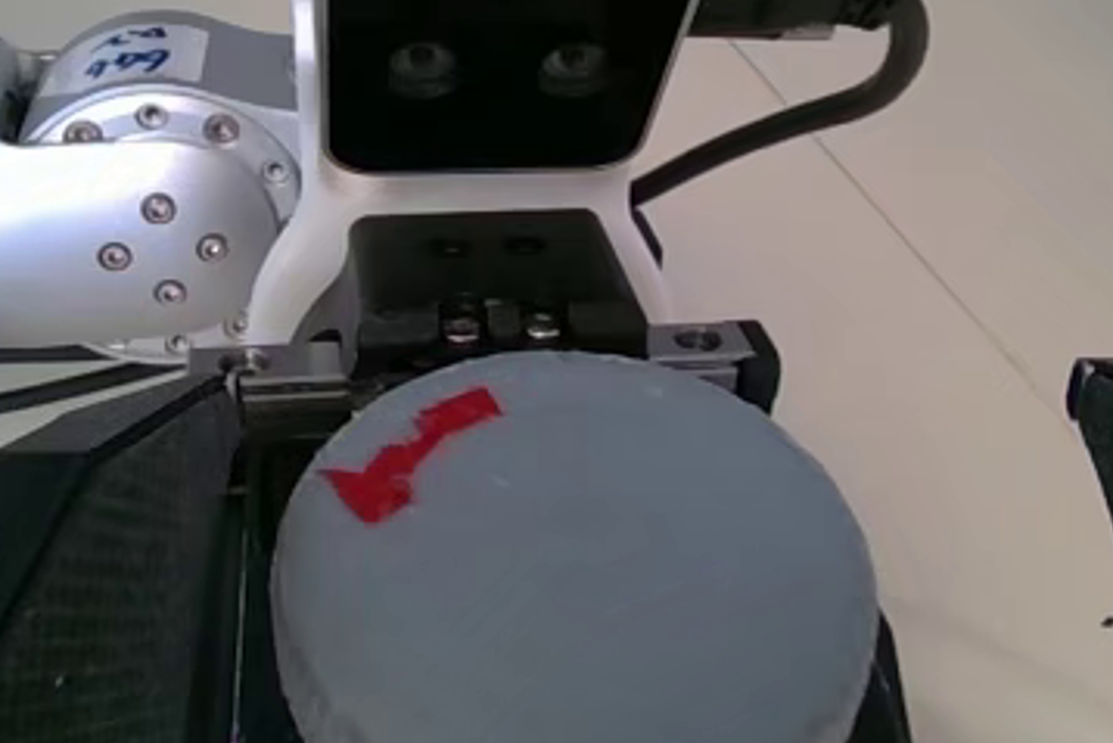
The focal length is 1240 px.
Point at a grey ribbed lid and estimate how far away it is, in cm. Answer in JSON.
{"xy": [582, 669], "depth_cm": 8.0}
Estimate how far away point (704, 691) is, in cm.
8.0
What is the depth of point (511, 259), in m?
0.155
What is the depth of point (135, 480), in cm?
7.9
